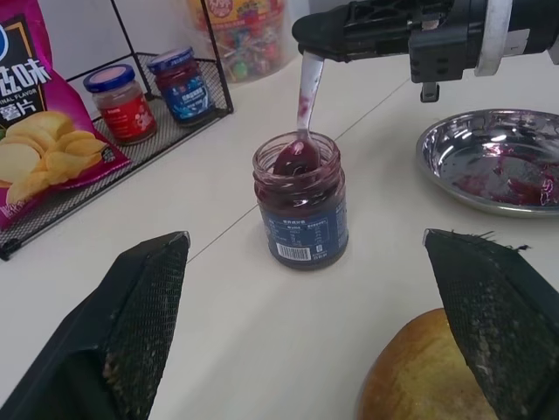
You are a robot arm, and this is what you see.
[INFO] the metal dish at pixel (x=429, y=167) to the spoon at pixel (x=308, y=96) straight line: 11 centimetres
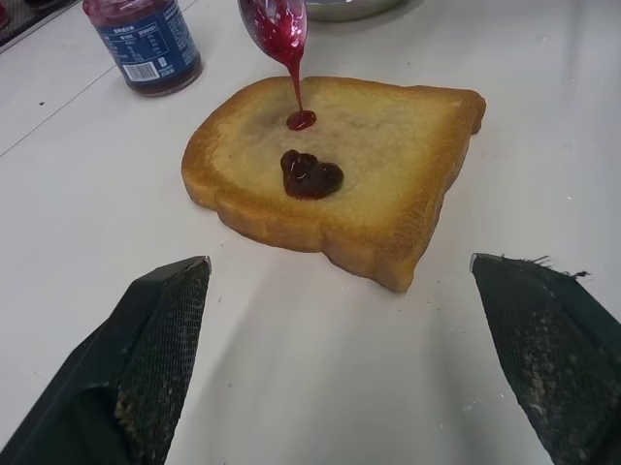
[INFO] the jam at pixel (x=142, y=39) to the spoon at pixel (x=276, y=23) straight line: 13 centimetres
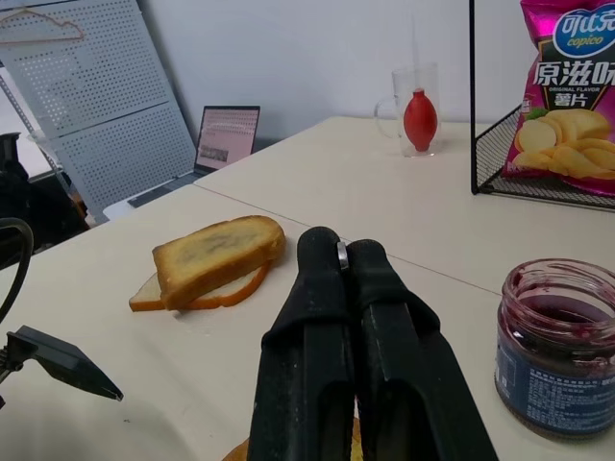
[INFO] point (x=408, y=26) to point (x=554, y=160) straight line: 42 centimetres
